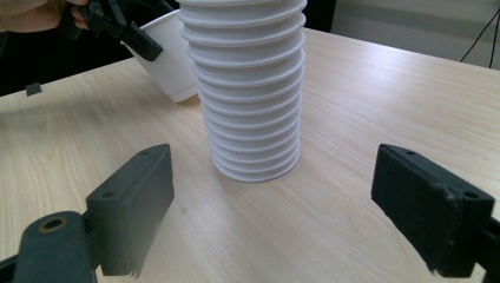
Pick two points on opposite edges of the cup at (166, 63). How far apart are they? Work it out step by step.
Real span ≈ 9.5 cm
Edge pixels: (149, 22), (182, 99)
Span in pixels = √((182 - 149)² + (99 - 22)²) = 84 px
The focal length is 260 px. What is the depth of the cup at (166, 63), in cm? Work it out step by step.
Distance from the camera = focal length × real span / span in pixels = 260 × 9.5 / 84 = 29.4 cm
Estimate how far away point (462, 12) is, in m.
1.20
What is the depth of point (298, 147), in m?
0.24
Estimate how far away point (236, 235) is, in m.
0.19
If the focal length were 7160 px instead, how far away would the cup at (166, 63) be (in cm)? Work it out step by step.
Distance from the camera = focal length × real span / span in pixels = 7160 × 9.5 / 84 = 809.8 cm
